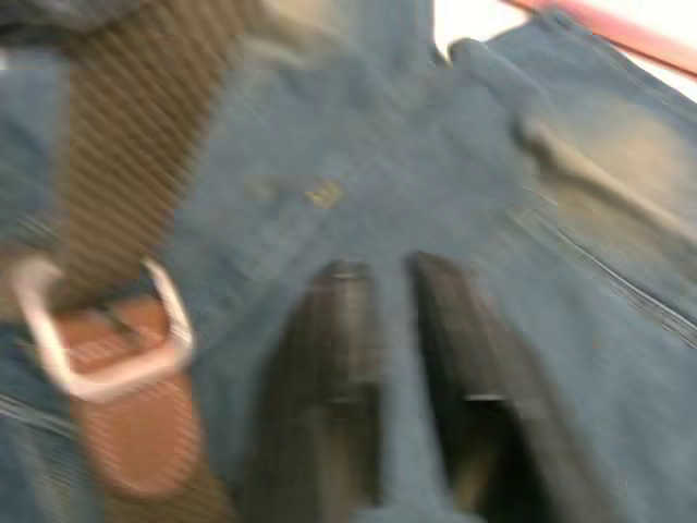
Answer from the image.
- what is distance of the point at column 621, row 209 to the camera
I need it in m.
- approx. 0.270 m
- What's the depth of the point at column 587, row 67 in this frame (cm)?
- approx. 36.0 cm
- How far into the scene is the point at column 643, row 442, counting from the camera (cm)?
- approx. 19.1 cm
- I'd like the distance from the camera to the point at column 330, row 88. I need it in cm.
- approx. 30.1 cm
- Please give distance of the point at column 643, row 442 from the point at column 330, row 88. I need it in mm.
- approx. 272 mm
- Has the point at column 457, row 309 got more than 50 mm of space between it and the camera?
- yep
